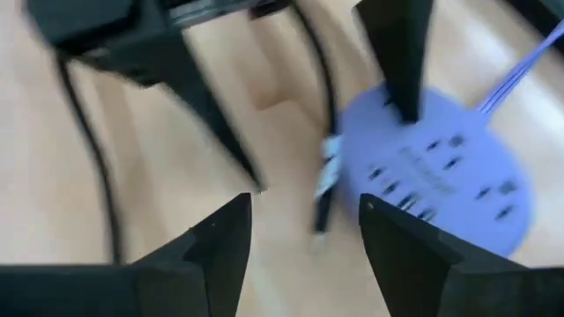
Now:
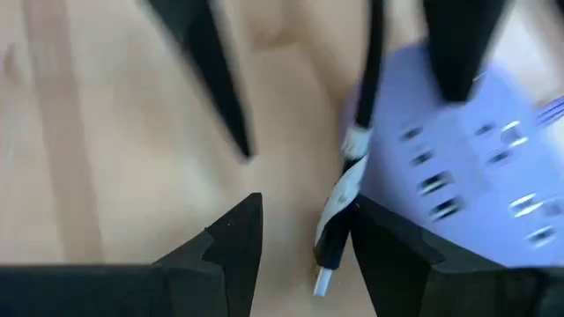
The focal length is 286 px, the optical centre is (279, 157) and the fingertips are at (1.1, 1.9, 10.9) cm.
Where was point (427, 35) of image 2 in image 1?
[384, 79]
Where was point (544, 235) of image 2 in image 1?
[506, 212]
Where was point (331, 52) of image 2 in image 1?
[316, 103]
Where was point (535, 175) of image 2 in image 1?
[485, 168]
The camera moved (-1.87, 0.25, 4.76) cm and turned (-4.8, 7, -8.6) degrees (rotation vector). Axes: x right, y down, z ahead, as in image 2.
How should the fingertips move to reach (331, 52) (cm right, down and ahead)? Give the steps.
Same point in image 1: (316, 103)
Lens distortion: small
With the camera's turn undone = (316, 103) rotated by (4.8, -7, 8.6) degrees = (291, 82)
Parallax in x = 291 − 331 = -40 px
Pixels from centre = 291 − 279 = 12 px
Depth = (focal length × move right − pixels from centre × move ahead) ÷ parallax = (286 × (-1.87) − 12 × 4.76) ÷ (-40) = (-534.82 − 57.12) ÷ (-40) = -591.94 ÷ (-40) = 14.8 cm
Right of the camera = (x − centre x) × depth ÷ focal length = (331 − 279) × 14.8 ÷ 286 = 2.7 cm
Down from the camera = (y − centre y) × depth ÷ focal length = (52 − 157) × 14.8 ÷ 286 = -5.4 cm
From the fingertips = (right, down, depth) − fingertips = (2.7, -5.4, 14.8) − (1.1, 1.9, 10.9) = (1.6, -7.3, 3.9) cm
If I closed now, would that point be between the fingertips? no
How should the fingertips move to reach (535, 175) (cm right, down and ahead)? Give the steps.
Same point in image 1: (485, 168)
Lens distortion: small
With the camera's turn undone = (485, 168) rotated by (4.8, -7, 8.6) degrees = (434, 170)
Parallax in x = 434 − 535 = -101 px
Pixels from centre = 434 − 279 = 155 px
Depth = (focal length × move right − pixels from centre × move ahead) ÷ parallax = (286 × (-1.87) − 155 × 4.76) ÷ (-101) = (-534.82 − 737.8) ÷ (-101) = -1272.62 ÷ (-101) = 12.6 cm
Right of the camera = (x − centre x) × depth ÷ focal length = (535 − 279) × 12.6 ÷ 286 = 11.3 cm
Down from the camera = (y − centre y) × depth ÷ focal length = (175 − 157) × 12.6 ÷ 286 = 0.8 cm
From the fingertips = (right, down, depth) − fingertips = (11.3, 0.8, 12.6) − (1.1, 1.9, 10.9) = (10.2, -1.1, 1.7) cm
If I closed now, would that point be between the fingertips? no
